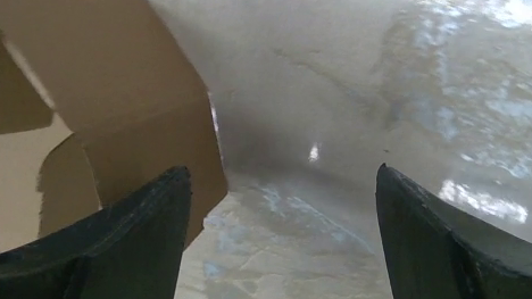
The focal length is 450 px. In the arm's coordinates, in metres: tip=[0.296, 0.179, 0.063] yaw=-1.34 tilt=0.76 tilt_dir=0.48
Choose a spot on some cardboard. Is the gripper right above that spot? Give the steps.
Cardboard: pixel (15, 40)
Spot straight below the gripper: (309, 146)
Gap right in the picture ≈ -0.066 m
Gap up in the picture ≈ 0.044 m
Picture right, in the arm's axes = (cos(yaw), sin(yaw)) = (cos(-1.34), sin(-1.34)) = (0.229, -0.973)
Picture up, in the arm's axes = (-sin(yaw), cos(yaw)) = (0.973, 0.229)
Move = gap right · picture right + gap up · picture up = -0.066 · (0.229, -0.973) + 0.044 · (0.973, 0.229) = (0.028, 0.074) m
Target = tip + move = (0.296, 0.179) + (0.028, 0.074) = (0.324, 0.253) m
Distance to move = √(0.028² + 0.074²) = 0.079 m
Lined up (within 0.02 m)? 0.079 ≥ 0.02, so no
